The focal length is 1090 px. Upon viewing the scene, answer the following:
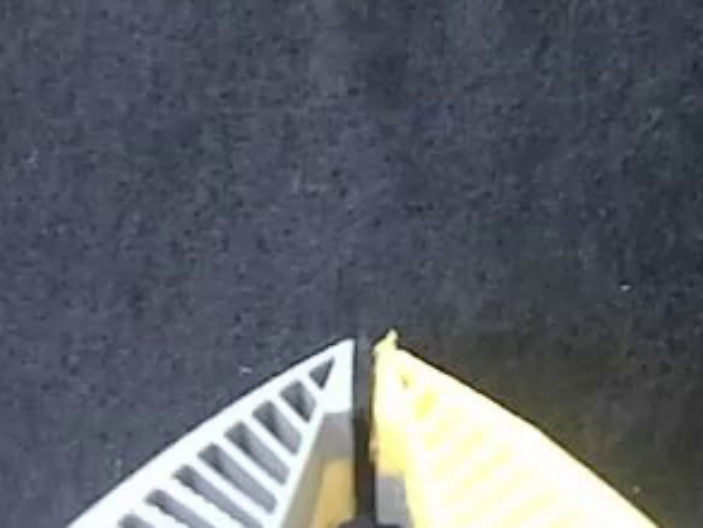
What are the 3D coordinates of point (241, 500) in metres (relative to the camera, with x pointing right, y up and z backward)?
(-0.010, -0.022, -0.104)

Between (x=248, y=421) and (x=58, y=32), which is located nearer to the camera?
(x=248, y=421)

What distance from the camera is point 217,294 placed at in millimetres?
146

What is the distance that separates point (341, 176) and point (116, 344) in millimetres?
38

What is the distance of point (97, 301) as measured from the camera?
149 millimetres

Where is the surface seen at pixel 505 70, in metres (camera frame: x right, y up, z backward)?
(0.020, 0.025, -0.139)

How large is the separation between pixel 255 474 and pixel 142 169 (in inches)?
2.18

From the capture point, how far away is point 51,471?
0.491 feet

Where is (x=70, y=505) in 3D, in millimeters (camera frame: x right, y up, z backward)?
(-37, -32, -149)

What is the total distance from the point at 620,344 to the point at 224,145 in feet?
0.190

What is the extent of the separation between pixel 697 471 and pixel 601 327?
0.021m

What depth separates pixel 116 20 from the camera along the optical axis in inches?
5.89

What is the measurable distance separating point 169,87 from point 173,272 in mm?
25

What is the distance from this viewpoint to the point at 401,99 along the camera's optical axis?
141 millimetres

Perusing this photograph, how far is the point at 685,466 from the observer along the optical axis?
0.438ft

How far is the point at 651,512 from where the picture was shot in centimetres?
13.4

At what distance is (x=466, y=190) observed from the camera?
0.457 feet

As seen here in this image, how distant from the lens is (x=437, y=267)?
0.140m

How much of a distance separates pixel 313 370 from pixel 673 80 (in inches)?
2.28
